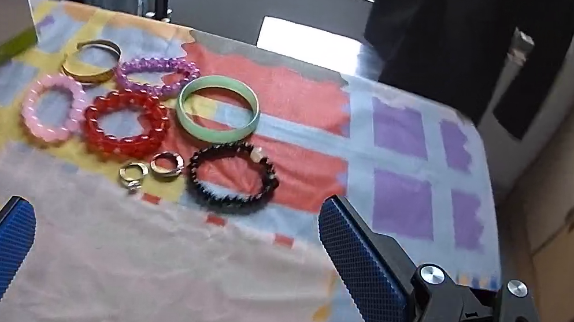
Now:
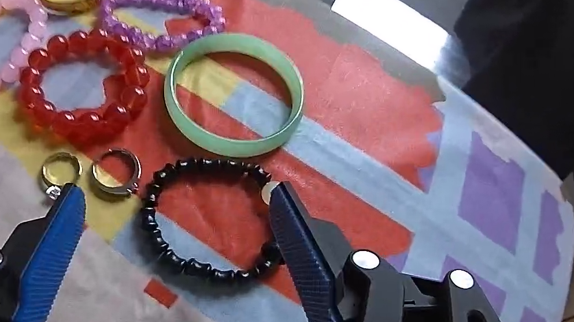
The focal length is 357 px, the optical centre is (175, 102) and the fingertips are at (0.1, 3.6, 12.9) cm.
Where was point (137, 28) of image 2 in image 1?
[147, 84]
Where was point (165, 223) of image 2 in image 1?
[204, 183]
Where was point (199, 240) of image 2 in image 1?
[226, 188]
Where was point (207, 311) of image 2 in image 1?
[245, 223]
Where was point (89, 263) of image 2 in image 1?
[169, 217]
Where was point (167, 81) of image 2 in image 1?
[178, 111]
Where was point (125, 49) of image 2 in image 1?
[146, 98]
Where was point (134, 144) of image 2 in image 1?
[171, 148]
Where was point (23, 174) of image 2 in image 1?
[108, 181]
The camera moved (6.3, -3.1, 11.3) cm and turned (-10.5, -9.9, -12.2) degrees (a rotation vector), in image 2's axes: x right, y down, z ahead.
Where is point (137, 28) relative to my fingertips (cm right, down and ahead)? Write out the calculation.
Match in image 1: (147, 84)
Lens distortion: small
Without the rotation = (147, 84) rotated by (10.5, 9.9, 12.2) degrees = (220, 18)
Parallax in x = 220 - 137 = 83 px
Pixels from centre = 220 - 175 = 45 px
Depth = (focal length * move right - pixels from centre * move ahead) / parallax = (357 * 6.3 - 45 * 11.3) / 83 = (2249.1 - 508.5) / 83 = 1740.6 / 83 = 21.0 cm
Right of the camera: about -2.3 cm
Down from the camera: about -4.5 cm
From the fingertips = (right, down, depth) - fingertips = (-2.3, -4.5, 21.0) - (0.1, 3.6, 12.9) = (-2.4, -8.1, 8.1) cm
Would closing now pinch that exact spot? no
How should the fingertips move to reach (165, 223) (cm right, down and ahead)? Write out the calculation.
Match in image 1: (204, 183)
Lens distortion: small
Without the rotation = (204, 183) rotated by (10.5, 9.9, 12.2) degrees = (255, 129)
Parallax in y = 129 - 223 = -94 px
Pixels from centre = 129 - 102 = 27 px
Depth = (focal length * move down - pixels from centre * move ahead) / parallax = (357 * (-3.1) - 27 * 11.3) / (-94) = (-1106.7 - 305.1) / (-94) = -1411.8 / (-94) = 15.0 cm
Right of the camera: about -0.5 cm
Down from the camera: about 5.3 cm
From the fingertips = (right, down, depth) - fingertips = (-0.5, 5.3, 15.0) - (0.1, 3.6, 12.9) = (-0.6, 1.7, 2.1) cm
Would closing now pinch that exact spot? no
